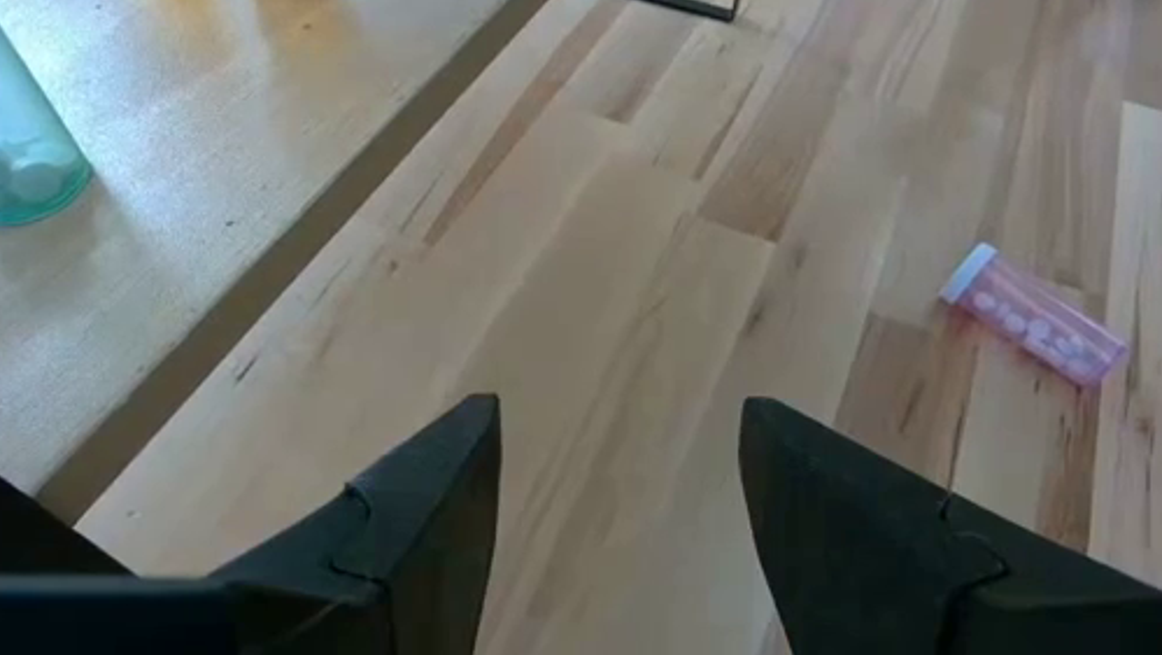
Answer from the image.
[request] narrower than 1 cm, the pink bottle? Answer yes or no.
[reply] no
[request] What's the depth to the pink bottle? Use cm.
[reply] 28.7 cm
